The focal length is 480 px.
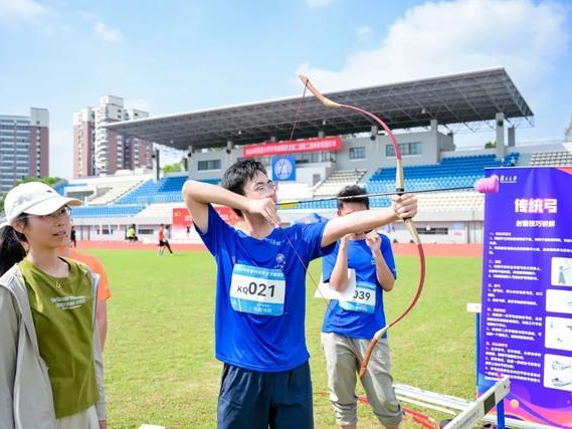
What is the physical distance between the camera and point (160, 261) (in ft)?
64.8

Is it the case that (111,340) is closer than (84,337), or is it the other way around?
(84,337)

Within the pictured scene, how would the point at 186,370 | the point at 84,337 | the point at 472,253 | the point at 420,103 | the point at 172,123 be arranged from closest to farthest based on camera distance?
the point at 84,337 < the point at 186,370 < the point at 472,253 < the point at 420,103 < the point at 172,123

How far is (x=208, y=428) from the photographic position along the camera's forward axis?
3.80 m

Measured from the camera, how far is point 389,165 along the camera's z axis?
3518 cm

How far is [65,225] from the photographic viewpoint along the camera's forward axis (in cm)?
212

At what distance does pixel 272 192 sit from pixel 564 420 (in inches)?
119

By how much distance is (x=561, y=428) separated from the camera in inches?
140

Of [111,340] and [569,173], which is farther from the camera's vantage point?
[111,340]

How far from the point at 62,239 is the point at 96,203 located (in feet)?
171

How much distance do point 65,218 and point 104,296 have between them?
86 centimetres

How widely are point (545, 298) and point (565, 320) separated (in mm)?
210

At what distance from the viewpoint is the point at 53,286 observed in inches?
79.4

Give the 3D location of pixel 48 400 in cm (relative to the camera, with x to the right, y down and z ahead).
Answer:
(-94, 74, 192)

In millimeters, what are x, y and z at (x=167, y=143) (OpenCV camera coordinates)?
(-11248, -6779, 45472)

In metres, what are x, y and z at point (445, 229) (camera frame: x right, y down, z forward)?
(10.17, 0.96, 29.99)

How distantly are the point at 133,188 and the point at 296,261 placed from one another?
5183cm

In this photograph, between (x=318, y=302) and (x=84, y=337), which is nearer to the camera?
(x=84, y=337)

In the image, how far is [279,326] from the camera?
2.25 m

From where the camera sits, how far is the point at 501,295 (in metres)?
3.84

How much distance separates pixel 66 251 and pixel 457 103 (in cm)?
3133

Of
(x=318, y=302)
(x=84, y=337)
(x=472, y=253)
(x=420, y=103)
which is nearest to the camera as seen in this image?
(x=84, y=337)

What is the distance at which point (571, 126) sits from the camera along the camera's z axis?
46295 mm
